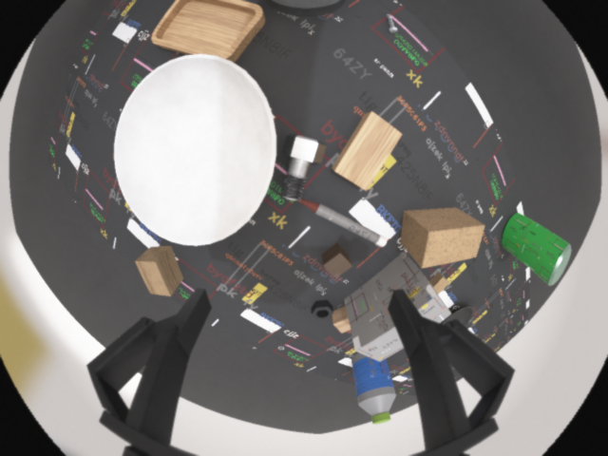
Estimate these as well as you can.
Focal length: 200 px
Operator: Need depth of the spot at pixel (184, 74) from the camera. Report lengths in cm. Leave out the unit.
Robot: 12.8
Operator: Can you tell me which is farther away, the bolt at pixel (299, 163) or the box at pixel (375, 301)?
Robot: box
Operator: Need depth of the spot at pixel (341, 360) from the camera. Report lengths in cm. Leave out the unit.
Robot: 33.1
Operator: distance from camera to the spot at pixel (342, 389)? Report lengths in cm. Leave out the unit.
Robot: 187.4
